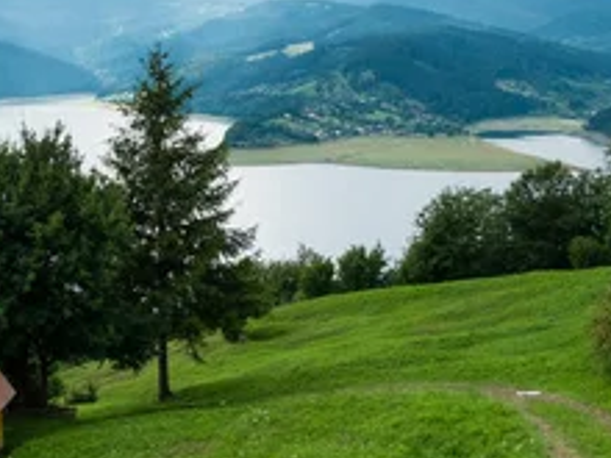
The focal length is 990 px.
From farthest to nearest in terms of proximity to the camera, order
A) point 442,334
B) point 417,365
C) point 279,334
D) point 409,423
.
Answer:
point 279,334
point 442,334
point 417,365
point 409,423

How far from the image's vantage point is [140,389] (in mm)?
57310

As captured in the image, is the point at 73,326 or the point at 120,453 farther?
the point at 73,326

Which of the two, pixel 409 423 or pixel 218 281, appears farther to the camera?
pixel 218 281

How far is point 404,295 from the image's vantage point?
224 ft

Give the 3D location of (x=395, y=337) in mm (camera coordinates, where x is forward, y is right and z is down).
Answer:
(52811, 4435, 5545)

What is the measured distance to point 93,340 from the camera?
131ft

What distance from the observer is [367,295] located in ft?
238

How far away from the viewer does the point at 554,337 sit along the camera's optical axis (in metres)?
45.4

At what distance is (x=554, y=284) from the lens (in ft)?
196

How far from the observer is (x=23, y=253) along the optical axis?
3891cm

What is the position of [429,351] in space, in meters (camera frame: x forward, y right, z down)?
(46.49, 5.36, 5.47)

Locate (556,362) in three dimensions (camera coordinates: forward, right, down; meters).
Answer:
(39.91, 9.29, 5.01)

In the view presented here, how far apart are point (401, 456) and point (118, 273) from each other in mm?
18790

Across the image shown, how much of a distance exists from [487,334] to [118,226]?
1942 cm

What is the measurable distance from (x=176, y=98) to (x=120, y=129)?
295 cm

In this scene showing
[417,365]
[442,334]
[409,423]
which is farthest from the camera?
[442,334]

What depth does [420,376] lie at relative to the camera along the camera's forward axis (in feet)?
134

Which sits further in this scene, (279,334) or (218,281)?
(279,334)

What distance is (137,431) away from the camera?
35.4m

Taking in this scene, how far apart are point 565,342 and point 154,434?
18.6 m

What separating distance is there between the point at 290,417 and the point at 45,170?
14.5 meters

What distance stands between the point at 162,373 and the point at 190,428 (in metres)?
12.1
